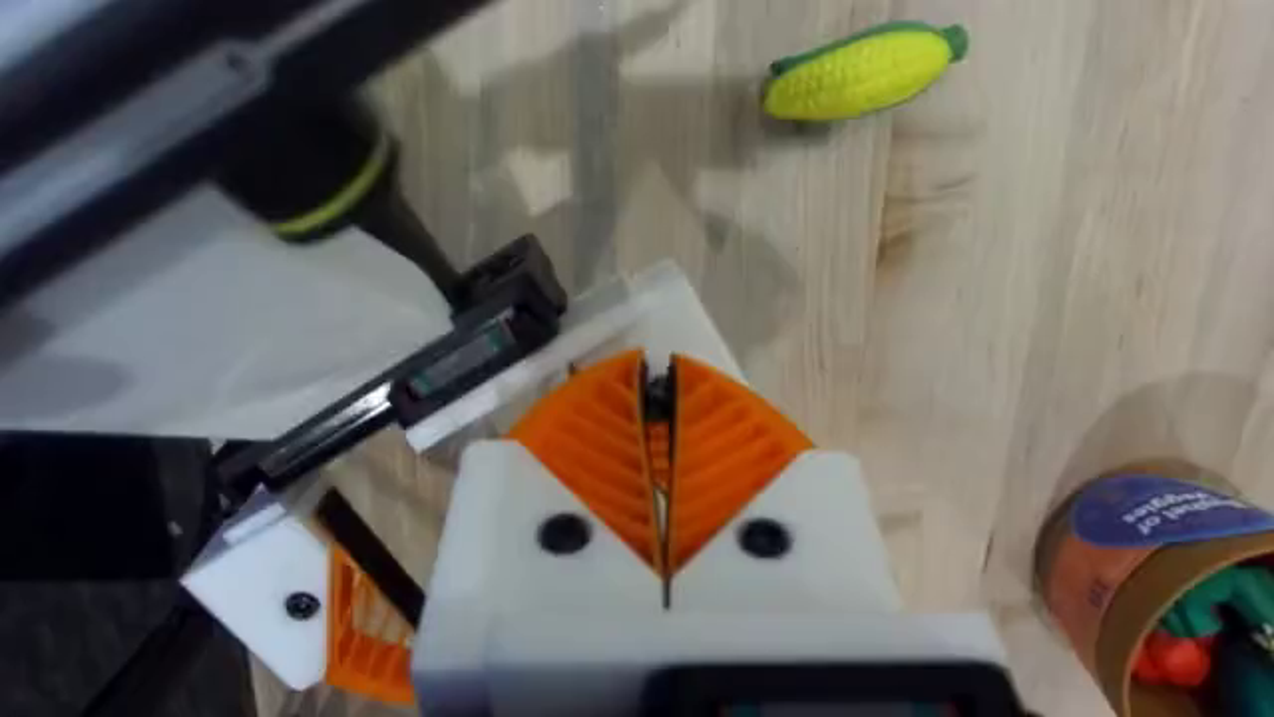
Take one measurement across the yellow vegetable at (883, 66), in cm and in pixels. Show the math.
Actual size ≈ 9.4 cm
Edge pixels: (762, 107), (968, 38)
Size in the image = √((968 - 762)² + (107 - 38)²) = 217 px
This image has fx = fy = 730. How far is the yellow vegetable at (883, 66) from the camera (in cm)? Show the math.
Depth = focal length × actual size / size in the image = 730 × 9.4 / 217 = 31.6 cm
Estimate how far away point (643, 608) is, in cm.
10.7
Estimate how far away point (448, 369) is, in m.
0.183
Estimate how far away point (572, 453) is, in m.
0.147
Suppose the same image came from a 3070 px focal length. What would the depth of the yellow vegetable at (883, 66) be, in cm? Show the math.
Depth = focal length × actual size / size in the image = 3070 × 9.4 / 217 = 133.0 cm
